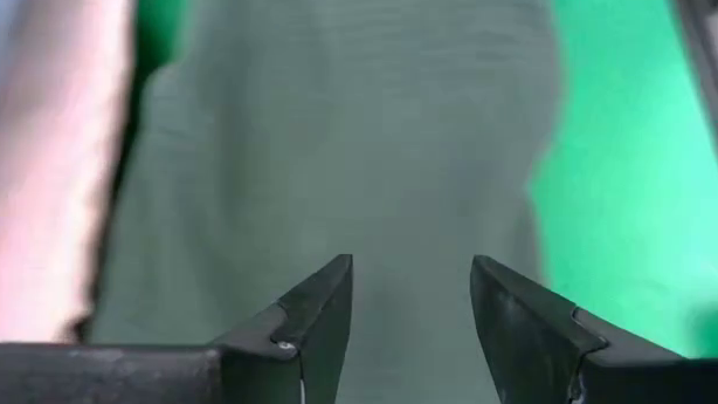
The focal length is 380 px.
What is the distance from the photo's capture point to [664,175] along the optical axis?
0.20m

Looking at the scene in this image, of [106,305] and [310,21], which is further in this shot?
[310,21]

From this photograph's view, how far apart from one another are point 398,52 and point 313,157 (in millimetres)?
88

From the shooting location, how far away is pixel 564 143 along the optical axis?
210 mm

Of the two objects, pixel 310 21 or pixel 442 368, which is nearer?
pixel 442 368

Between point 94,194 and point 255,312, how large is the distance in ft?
0.28

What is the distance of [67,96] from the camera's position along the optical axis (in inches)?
6.72

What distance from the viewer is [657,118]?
8.43 inches

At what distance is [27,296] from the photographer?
0.451ft

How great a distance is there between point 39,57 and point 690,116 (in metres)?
0.34

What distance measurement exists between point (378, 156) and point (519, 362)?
15.1cm

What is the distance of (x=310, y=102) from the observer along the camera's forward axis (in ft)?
0.74

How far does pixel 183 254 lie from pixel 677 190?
263 mm

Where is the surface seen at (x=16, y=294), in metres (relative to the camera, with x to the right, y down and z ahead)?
(-0.122, 0.033, 0.136)

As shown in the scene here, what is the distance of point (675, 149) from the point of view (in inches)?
8.14

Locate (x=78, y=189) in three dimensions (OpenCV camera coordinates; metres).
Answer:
(-0.117, -0.005, 0.160)

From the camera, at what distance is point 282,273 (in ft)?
0.62

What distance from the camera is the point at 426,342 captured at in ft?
0.57

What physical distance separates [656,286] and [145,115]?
290mm

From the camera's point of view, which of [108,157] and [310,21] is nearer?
[108,157]

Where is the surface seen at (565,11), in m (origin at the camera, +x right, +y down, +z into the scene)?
(0.136, -0.126, 0.246)
